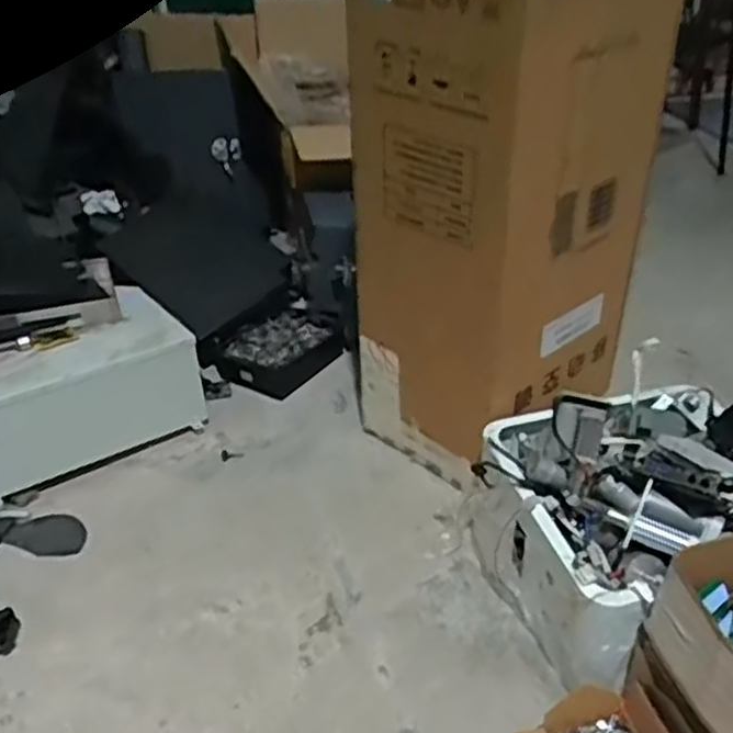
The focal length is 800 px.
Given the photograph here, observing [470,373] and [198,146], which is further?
[198,146]

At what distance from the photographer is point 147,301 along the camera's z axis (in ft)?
5.066

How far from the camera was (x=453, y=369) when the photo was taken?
124.6 cm

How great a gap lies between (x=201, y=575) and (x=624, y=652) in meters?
0.655

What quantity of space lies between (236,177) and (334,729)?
55.45 inches

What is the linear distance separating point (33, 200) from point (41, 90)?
0.213m

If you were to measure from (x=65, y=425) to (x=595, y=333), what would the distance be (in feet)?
2.957

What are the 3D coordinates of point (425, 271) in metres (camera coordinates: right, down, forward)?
(0.088, -0.138, 1.202)

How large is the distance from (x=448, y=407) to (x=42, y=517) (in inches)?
27.73

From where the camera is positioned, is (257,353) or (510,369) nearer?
(510,369)

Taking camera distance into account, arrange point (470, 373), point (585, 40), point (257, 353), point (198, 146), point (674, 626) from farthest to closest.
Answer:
1. point (198, 146)
2. point (257, 353)
3. point (470, 373)
4. point (585, 40)
5. point (674, 626)

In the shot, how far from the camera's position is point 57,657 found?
3.692 ft

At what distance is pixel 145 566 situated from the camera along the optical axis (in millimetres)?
1279

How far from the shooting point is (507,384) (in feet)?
4.009

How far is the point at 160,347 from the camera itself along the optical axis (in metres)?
1.433

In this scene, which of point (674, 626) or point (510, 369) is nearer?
point (674, 626)

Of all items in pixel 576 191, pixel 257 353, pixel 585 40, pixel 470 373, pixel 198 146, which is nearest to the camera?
pixel 585 40

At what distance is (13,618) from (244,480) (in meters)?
0.433

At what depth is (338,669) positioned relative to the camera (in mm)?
1094

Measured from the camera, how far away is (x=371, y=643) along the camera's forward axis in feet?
3.717

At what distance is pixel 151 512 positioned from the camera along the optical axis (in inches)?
54.19

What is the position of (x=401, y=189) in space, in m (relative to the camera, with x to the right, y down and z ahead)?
(0.051, -0.251, 1.180)

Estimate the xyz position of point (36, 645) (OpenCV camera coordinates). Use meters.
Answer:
(-0.468, 0.398, 1.142)
